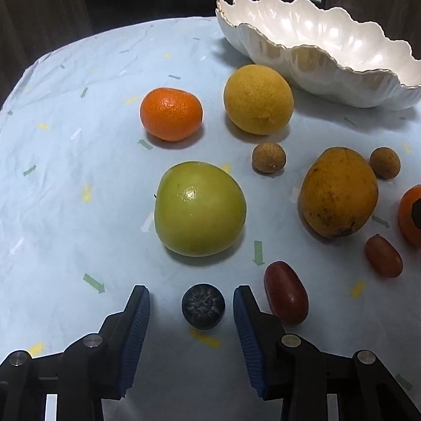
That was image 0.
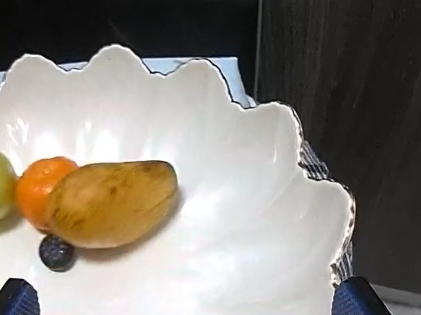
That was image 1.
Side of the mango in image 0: right.
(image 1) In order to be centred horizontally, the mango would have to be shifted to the right.
